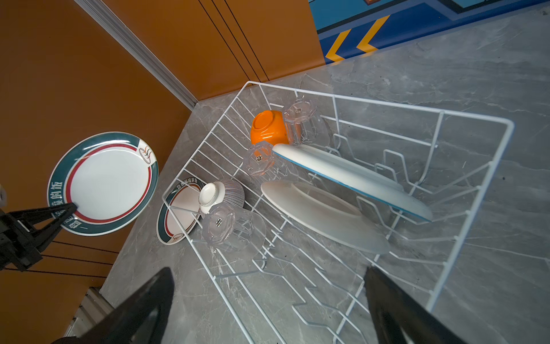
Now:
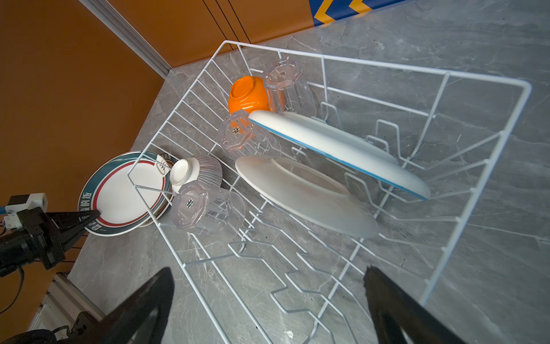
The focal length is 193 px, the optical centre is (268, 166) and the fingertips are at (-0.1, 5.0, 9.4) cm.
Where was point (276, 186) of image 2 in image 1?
[296, 207]
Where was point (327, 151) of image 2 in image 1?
[338, 179]
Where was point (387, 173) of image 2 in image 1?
[392, 198]
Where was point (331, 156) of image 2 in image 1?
[342, 183]
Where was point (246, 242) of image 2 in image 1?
[266, 260]
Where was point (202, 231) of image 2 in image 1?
[228, 247]
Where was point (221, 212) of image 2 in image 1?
[243, 230]
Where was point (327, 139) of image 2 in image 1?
[338, 169]
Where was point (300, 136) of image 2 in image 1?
[314, 166]
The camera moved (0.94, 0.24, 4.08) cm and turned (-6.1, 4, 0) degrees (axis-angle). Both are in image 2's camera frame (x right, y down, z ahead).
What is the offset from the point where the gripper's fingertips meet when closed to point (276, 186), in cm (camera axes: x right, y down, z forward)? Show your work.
In image 1: (296, 207)
Lens distortion: small
Without the rotation = (296, 207) rotated by (6.1, -4, 0) degrees = (282, 186)
Disparity in x = 282 - 276 = 6 px, too small to triangulate
Estimated depth: about 16.8 cm
Right of the camera = (x - centre x) * depth / focal length = (276 - 268) * 16.8 / 193 = 0.7 cm
Down from the camera = (y - centre y) * depth / focal length = (186 - 166) * 16.8 / 193 = 1.7 cm
Offset = (right, down, depth) - fingertips = (0.7, 1.7, 16.8) - (-0.1, 5.0, 9.4) = (0.8, -3.3, 7.4) cm
Is that point where the fingertips would close? no
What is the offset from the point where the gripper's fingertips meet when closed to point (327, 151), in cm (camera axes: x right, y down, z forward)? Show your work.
In image 1: (338, 179)
Lens distortion: small
Without the rotation = (338, 179) rotated by (6.1, -4, 0) degrees = (323, 158)
Disparity in y = 158 - 151 = 7 px, too small to triangulate
Estimated depth: about 14.1 cm
Right of the camera = (x - centre x) * depth / focal length = (327 - 268) * 14.1 / 193 = 4.3 cm
Down from the camera = (y - centre y) * depth / focal length = (151 - 166) * 14.1 / 193 = -1.1 cm
Offset = (right, down, depth) - fingertips = (4.3, -1.1, 14.1) - (-0.1, 5.0, 9.4) = (4.4, -6.1, 4.7) cm
Is that point where the fingertips would close? no
